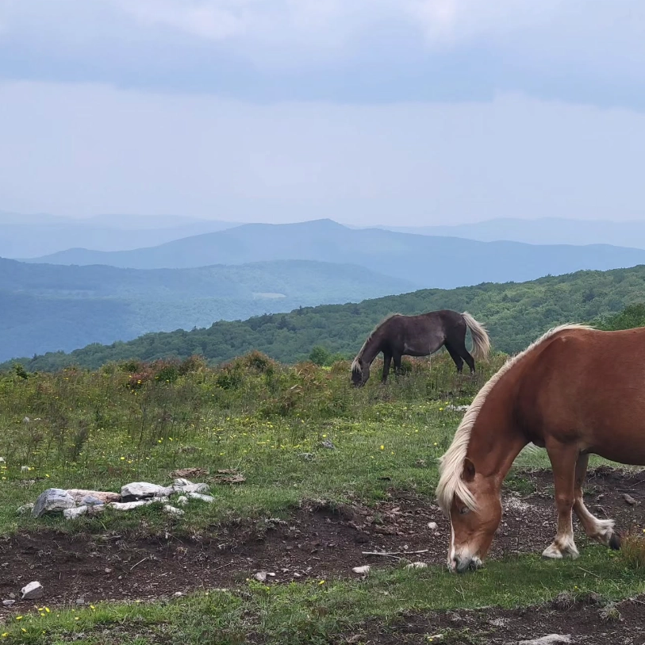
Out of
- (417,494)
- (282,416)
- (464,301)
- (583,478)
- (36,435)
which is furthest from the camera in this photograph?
(464,301)

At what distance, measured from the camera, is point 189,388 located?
53.5 feet

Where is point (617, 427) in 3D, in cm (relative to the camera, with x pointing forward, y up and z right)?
(677, -88, 248)

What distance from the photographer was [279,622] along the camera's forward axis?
5.57 metres

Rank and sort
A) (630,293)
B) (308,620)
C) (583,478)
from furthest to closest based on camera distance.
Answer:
(630,293) > (583,478) > (308,620)

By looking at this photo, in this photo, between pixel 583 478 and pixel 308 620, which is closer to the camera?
pixel 308 620

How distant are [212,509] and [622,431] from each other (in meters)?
4.20

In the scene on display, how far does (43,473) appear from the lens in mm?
10297

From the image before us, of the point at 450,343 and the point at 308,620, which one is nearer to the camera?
the point at 308,620

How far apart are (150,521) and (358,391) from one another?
880 cm

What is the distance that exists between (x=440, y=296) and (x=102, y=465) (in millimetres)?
52022

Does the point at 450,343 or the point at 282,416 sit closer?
the point at 282,416

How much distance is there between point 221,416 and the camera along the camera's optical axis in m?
14.2

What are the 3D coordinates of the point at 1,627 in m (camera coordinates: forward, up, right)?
(5.79, -2.19, -2.31)

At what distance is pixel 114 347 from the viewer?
54.1 meters

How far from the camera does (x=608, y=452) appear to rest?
693cm

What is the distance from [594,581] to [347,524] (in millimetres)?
2925

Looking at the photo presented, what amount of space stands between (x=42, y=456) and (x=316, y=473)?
12.6 ft

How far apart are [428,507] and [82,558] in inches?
153

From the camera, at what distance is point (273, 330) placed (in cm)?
5312

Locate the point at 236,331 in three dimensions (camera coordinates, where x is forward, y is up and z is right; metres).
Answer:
(52.72, -0.58, -5.67)

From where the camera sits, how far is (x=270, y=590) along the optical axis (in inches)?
256

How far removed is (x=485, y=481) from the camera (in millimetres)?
7051
